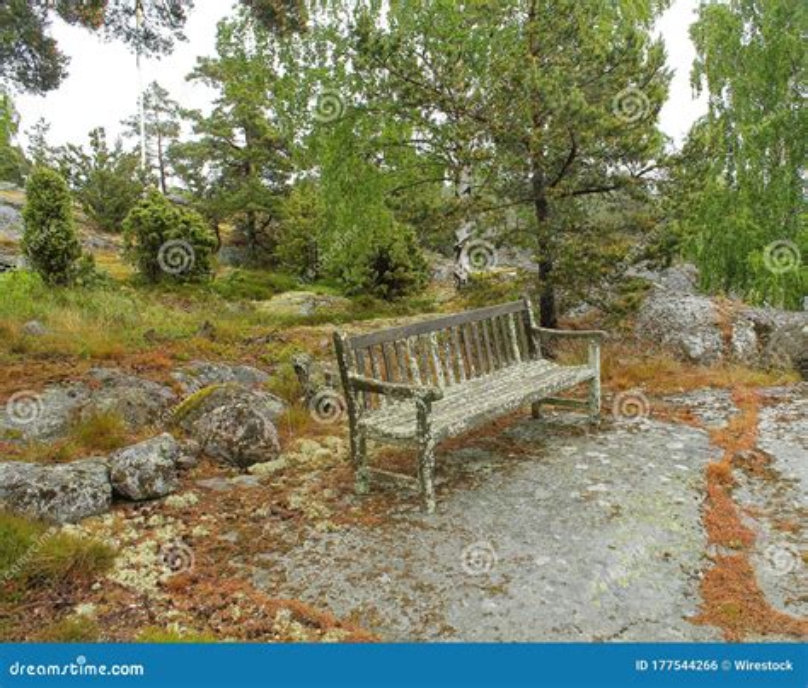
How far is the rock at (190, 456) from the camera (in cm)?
553.5
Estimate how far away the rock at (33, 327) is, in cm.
855.1
